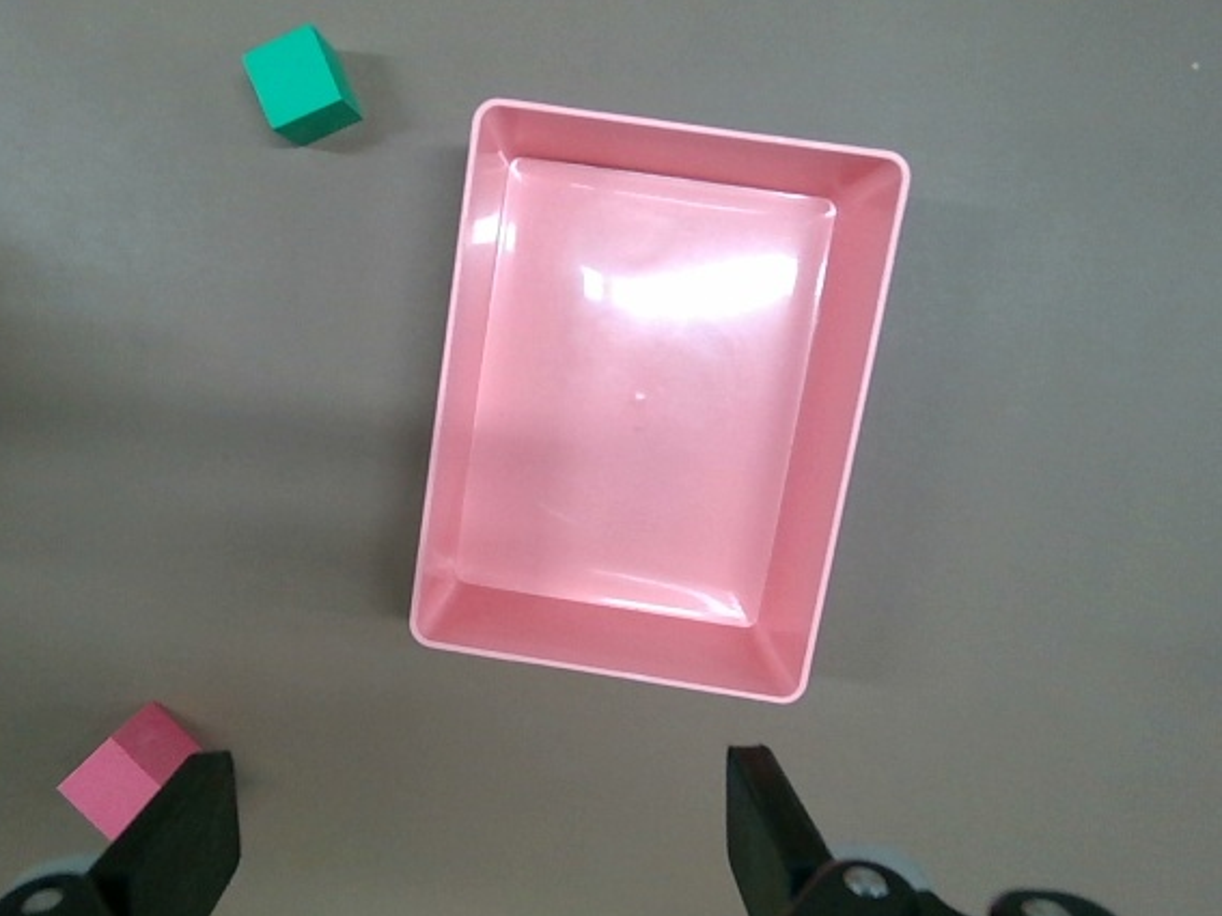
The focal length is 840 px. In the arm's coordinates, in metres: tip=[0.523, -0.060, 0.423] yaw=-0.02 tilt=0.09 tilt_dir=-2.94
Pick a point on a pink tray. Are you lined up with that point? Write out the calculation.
Pink tray: at (669, 292)
Where the gripper would land: (570, 458)
Gap right in the image ≈ 0.067 m
Gap up in the image ≈ 0.113 m
Image right, in the arm's axes = (cos(yaw), sin(yaw)) = (cos(-0.02), sin(-0.02)) = (1.000, -0.020)
Image up, in the arm's axes = (-sin(yaw), cos(yaw)) = (0.020, 1.000)
Move = gap right * image right + gap up * image up = 0.067 * (1.000, -0.020) + 0.113 * (0.020, 1.000) = (0.069, 0.112) m
Target = tip + move = (0.523, -0.060) + (0.069, 0.112) = (0.592, 0.052) m
Distance to move = sqrt(0.069^2 + 0.112^2) = 0.132 m
Lined up (within 0.02 m)? 0.132 >= 0.02, so no
